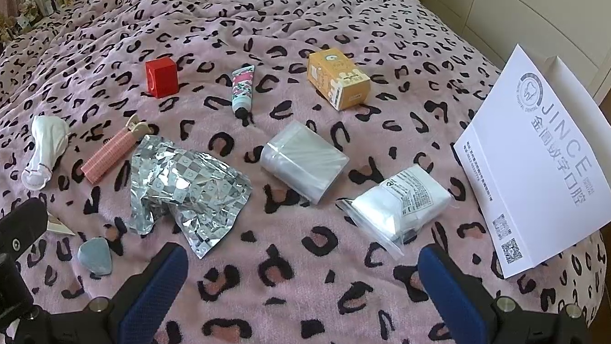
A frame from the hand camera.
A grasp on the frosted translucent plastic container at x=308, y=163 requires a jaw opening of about 7.8 cm.
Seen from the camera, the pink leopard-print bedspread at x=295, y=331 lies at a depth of 21.6 cm.
